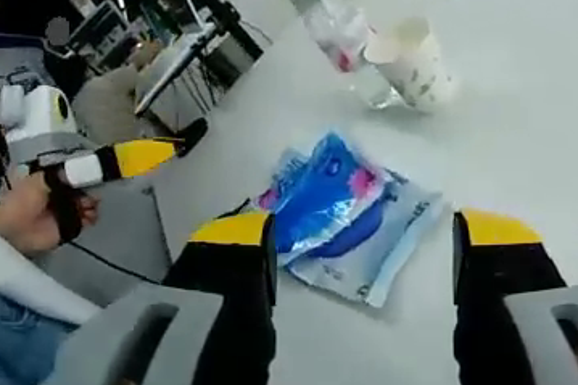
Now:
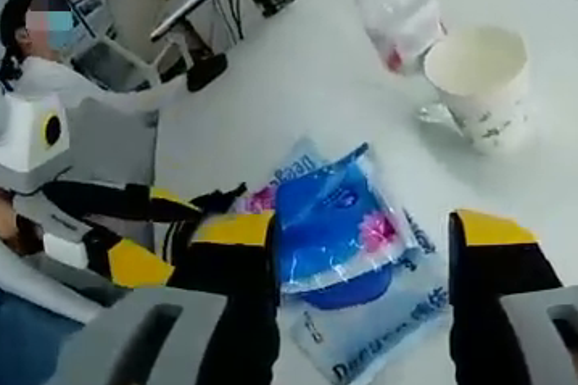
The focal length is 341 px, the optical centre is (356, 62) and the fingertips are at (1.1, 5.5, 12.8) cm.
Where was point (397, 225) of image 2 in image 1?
[376, 171]
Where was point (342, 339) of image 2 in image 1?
[358, 269]
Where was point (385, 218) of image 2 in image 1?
[366, 170]
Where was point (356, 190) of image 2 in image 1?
[338, 155]
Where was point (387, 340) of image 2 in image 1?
[392, 249]
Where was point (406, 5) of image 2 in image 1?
[343, 16]
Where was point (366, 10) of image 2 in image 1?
[314, 28]
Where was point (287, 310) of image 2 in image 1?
[307, 269]
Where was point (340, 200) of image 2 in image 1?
[328, 165]
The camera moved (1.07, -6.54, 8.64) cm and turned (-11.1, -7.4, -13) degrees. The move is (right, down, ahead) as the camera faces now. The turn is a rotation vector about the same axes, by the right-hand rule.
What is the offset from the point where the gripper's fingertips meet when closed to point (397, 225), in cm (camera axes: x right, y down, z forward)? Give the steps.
In image 1: (376, 171)
Lens distortion: too large to triangulate
Estimated depth ≈ 20.8 cm
Right of the camera ≈ 2.8 cm
Down from the camera ≈ 10.9 cm
From the fingertips = (right, down, depth) - fingertips = (2.8, 10.9, 20.8) - (1.1, 5.5, 12.8) = (1.7, 5.4, 8.0) cm
Between the fingers? no
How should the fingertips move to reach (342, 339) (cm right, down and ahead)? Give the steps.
In image 1: (358, 269)
Lens distortion: too large to triangulate
Estimated depth ≈ 16.4 cm
Right of the camera ≈ -0.9 cm
Down from the camera ≈ 17.7 cm
From the fingertips = (right, down, depth) - fingertips = (-0.9, 17.7, 16.4) - (1.1, 5.5, 12.8) = (-2.0, 12.2, 3.6) cm
Between the fingers? no
